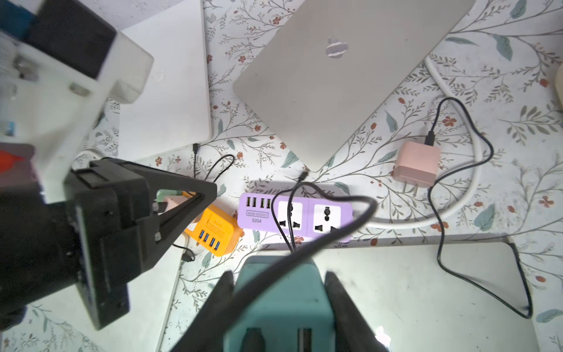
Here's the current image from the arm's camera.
The actual distance between the point at (451, 47) and the point at (505, 135) is close to 0.132 m.
From the point at (133, 215) to the point at (466, 74) it is 0.398 m.
Behind the point at (140, 266), at a greater camera distance, sits the point at (383, 125), by 0.180 m.
Seen from the camera, the point at (133, 215) lies at a depth of 0.101 m.
The point at (451, 47) is at a depth of 0.278 m.
